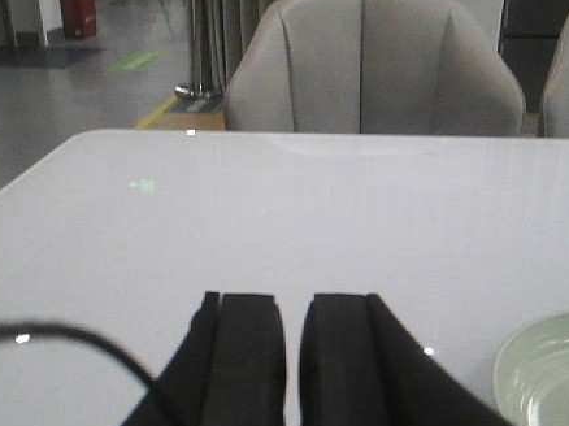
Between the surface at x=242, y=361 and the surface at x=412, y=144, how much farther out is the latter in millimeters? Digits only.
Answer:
748
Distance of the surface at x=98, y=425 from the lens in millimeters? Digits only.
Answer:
375
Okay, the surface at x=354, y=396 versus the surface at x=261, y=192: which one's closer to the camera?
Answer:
surface at x=354, y=396
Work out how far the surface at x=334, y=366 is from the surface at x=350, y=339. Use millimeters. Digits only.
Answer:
8
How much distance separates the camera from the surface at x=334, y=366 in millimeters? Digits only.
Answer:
96
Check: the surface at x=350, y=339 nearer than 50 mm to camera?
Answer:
No
